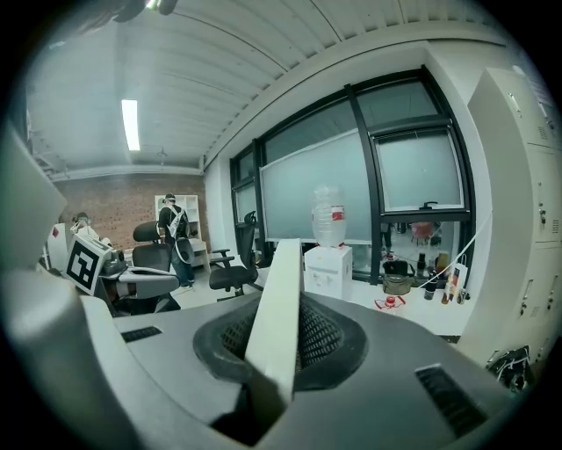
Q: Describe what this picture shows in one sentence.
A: A fisheye view from a gripper shows an indoor workspace with a large dark-framed window, a water dispenser, black chairs, pale lockers and people near a brick wall.
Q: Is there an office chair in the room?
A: Yes, there is
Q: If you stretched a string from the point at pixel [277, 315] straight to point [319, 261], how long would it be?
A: The distance is about 0.90 meters.
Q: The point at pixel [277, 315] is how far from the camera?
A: Its depth is about 0.07 meters.
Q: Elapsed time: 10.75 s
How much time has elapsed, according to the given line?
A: 10.75 s
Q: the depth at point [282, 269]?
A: Roughly 0.11 meters from the viewpoint.
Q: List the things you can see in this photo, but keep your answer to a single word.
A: Room
